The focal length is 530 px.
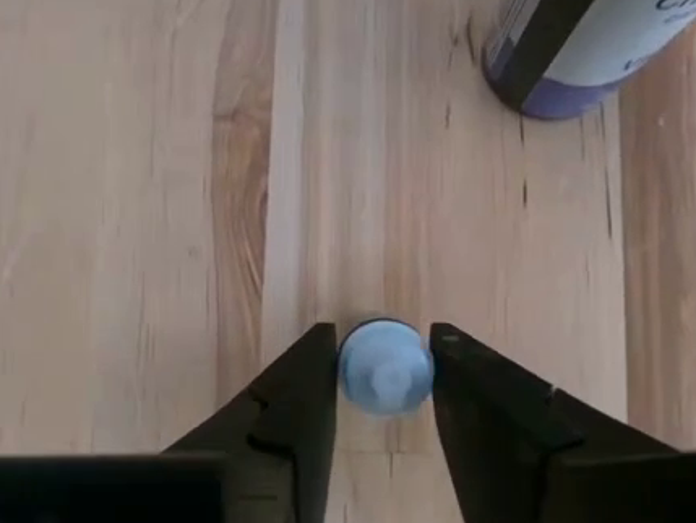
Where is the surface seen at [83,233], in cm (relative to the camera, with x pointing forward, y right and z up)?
(13.1, -6.7, 0.7)

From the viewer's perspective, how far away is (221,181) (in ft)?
0.43

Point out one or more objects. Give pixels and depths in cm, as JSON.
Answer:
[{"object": "larger purple bottle", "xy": [607, 33], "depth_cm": 9.2}, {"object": "tiny food coloring bottle", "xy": [385, 364], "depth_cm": 9.2}]

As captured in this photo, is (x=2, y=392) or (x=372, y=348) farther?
(x=2, y=392)

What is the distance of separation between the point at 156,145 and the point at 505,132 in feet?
0.29

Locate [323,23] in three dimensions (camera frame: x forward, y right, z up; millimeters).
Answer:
(135, -6, 62)

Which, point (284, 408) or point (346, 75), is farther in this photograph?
point (346, 75)

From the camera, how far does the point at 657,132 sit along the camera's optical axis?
0.428 ft

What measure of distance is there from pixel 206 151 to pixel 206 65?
0.076ft

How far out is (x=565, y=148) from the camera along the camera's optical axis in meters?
0.13

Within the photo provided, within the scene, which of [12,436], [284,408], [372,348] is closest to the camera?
[284,408]

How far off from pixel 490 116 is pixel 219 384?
3.70 inches

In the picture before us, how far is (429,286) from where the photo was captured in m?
0.13

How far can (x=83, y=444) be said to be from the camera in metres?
0.13

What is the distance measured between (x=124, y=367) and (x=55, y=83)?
0.08 meters

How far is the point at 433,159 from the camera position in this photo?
0.430 ft

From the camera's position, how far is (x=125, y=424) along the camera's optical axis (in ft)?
0.41

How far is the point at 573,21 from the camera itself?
0.09 m
